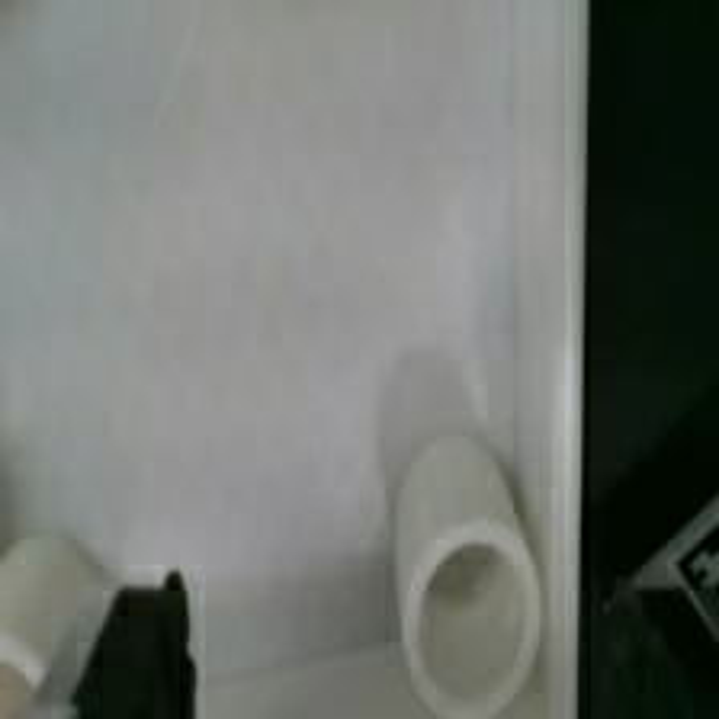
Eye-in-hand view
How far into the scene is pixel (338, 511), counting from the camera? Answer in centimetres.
14.0 cm.
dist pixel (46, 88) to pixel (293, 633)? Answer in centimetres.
10.0 cm.
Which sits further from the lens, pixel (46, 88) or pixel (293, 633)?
Pixel (293, 633).
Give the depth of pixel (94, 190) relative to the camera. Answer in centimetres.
12.1 cm.
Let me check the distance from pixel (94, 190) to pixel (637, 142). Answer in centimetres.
13.4 cm.
